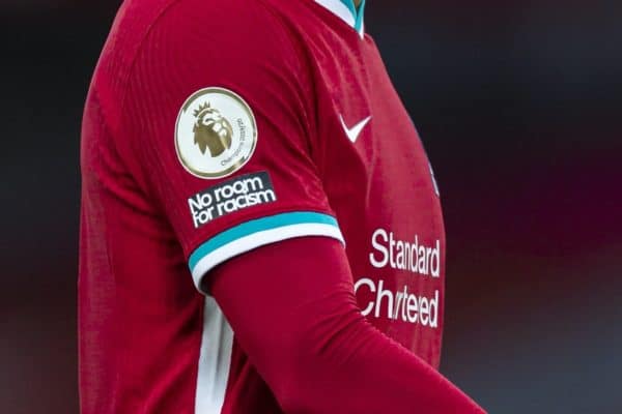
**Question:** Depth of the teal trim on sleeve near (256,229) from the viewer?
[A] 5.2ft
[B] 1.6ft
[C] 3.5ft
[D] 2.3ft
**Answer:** A

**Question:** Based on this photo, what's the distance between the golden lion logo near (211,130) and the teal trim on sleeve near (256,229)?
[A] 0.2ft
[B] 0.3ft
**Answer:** B

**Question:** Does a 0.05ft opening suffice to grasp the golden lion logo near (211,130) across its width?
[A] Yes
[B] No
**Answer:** B

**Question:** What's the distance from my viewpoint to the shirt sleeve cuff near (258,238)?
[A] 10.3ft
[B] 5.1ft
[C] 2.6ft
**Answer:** B

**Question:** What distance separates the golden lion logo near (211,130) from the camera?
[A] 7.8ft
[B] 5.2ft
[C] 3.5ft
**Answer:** B

